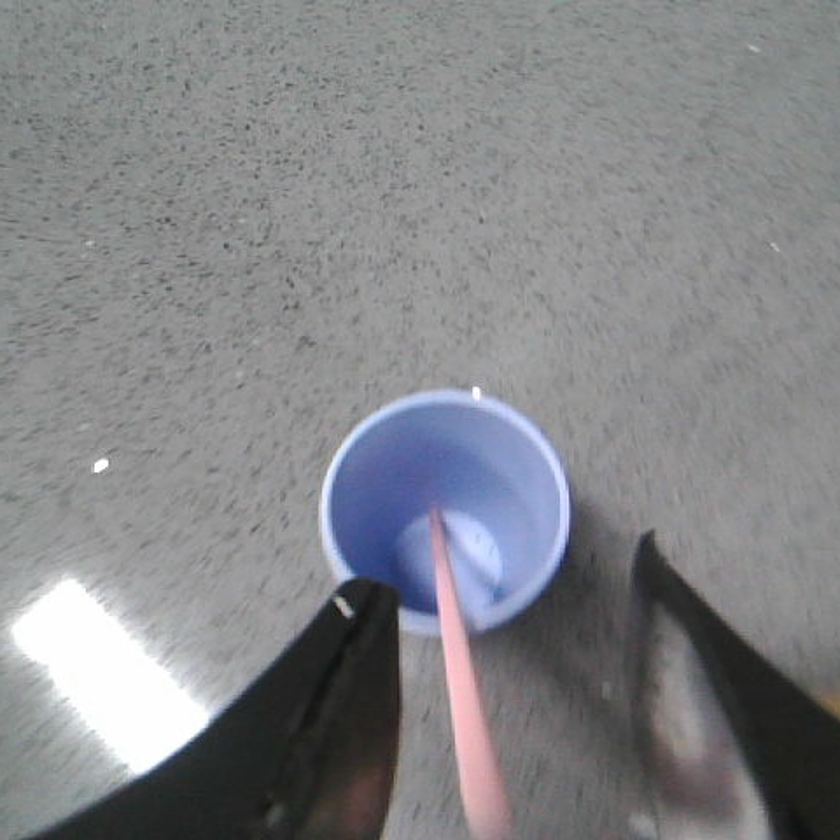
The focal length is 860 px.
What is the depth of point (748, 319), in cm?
42.6
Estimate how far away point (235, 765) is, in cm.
7.2
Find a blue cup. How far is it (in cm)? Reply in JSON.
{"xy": [457, 454], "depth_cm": 31.4}
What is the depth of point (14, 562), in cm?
35.5
